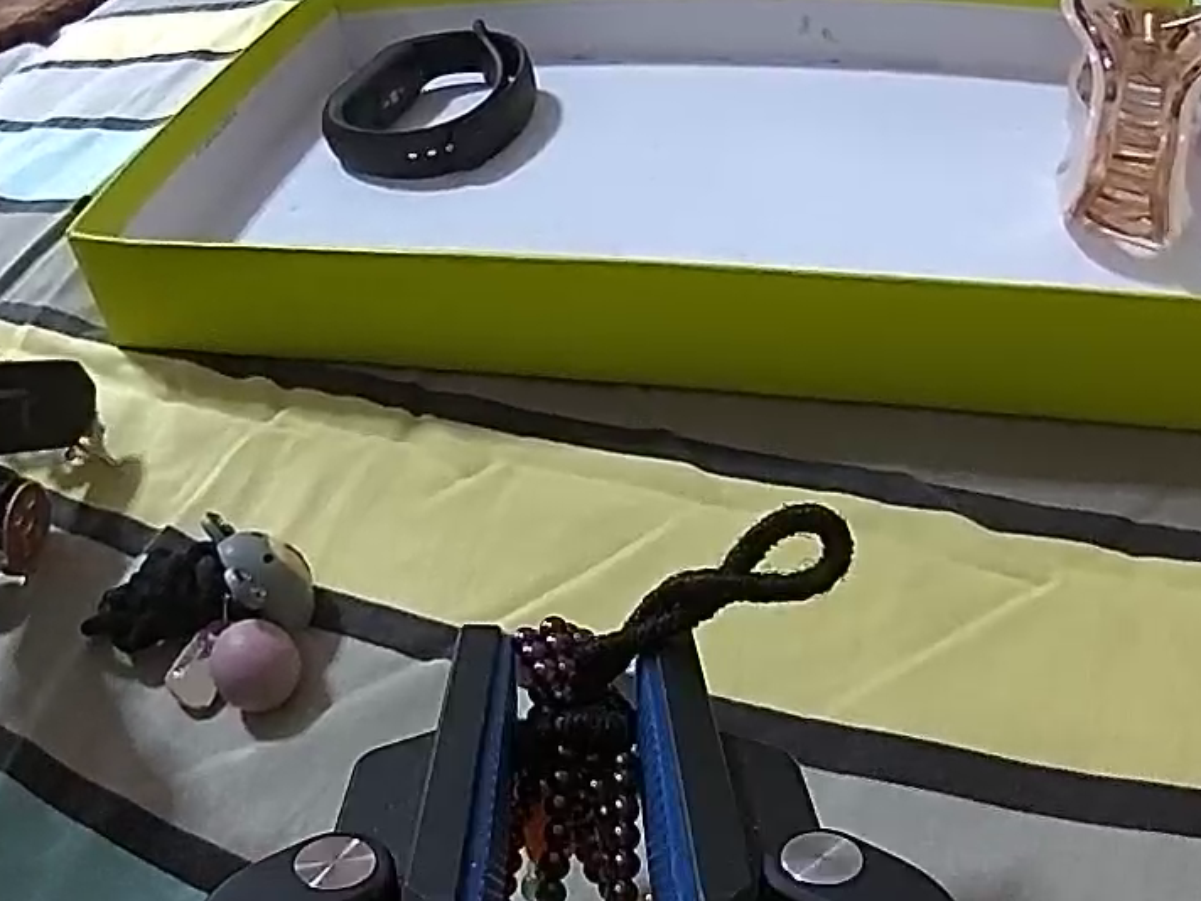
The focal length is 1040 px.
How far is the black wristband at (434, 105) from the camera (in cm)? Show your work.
True size ≈ 6.0 cm
Edge pixels: (322, 132), (536, 82)
Size in pixels = √((536 − 322)² + (132 − 82)²) = 220 px
Depth = focal length × true size / size in pixels = 1040 × 6.0 / 220 = 28.4 cm
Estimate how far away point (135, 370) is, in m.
0.235
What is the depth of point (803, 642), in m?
0.159
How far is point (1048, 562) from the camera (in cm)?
16.1
